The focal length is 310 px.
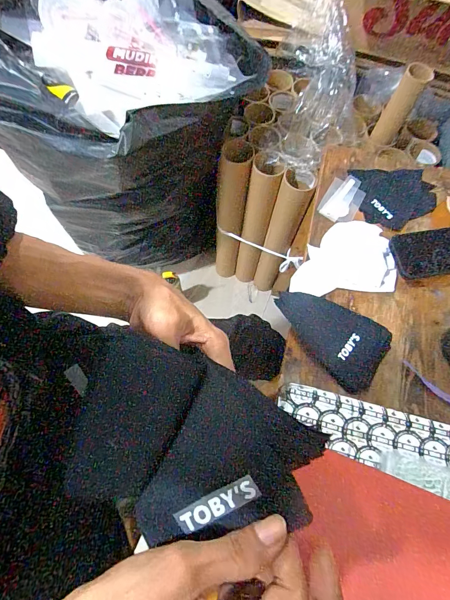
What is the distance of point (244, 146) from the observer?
2.562ft

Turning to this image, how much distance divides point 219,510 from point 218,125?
674mm

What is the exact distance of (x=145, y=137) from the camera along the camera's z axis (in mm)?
565

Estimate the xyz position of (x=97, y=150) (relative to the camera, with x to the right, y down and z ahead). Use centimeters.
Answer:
(-24.0, -28.1, 58.9)

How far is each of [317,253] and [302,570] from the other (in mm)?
463

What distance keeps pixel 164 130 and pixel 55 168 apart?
26.6 cm

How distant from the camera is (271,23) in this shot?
888mm

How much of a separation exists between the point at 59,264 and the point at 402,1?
36.63 inches

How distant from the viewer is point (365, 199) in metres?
0.601

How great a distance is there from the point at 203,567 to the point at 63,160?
27.60 inches

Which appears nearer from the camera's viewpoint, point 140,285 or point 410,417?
point 140,285

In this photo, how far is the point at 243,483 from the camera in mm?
185

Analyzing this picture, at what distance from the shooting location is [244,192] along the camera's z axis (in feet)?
2.816

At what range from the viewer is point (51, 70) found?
651mm

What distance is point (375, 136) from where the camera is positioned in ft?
2.750

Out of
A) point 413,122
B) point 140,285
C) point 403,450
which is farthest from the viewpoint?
point 413,122

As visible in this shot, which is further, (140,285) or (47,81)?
(47,81)

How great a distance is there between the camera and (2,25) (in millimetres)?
648

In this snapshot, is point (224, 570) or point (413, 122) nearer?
point (224, 570)

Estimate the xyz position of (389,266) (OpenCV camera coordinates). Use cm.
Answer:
(27.7, -5.6, 52.9)

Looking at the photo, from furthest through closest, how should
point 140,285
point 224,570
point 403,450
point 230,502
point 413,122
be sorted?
point 413,122
point 403,450
point 140,285
point 230,502
point 224,570

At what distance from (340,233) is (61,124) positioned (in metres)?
0.570

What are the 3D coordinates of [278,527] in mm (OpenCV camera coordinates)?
(30, 126, 174)
